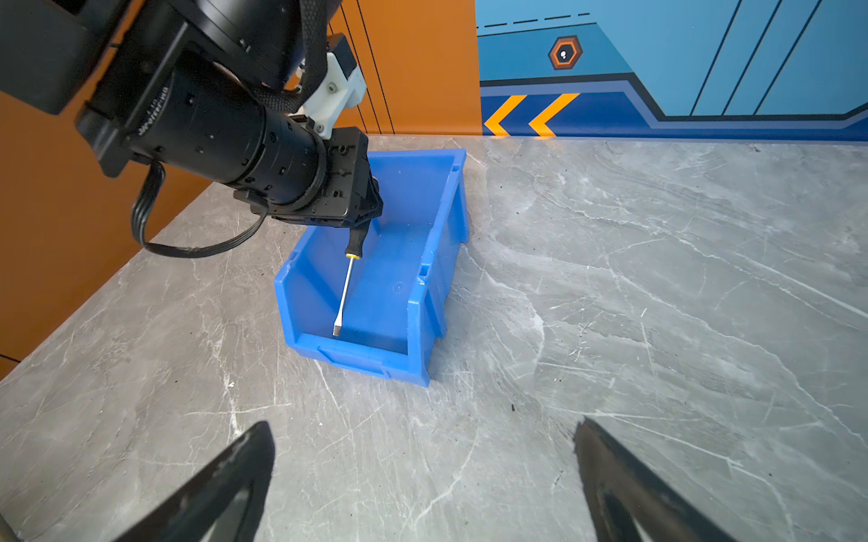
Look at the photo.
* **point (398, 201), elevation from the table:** 4.3 centimetres
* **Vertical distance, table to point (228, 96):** 27.0 centimetres
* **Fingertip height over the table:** 21.4 centimetres
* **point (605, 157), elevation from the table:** 0.0 centimetres
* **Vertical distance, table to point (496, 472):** 0.0 centimetres
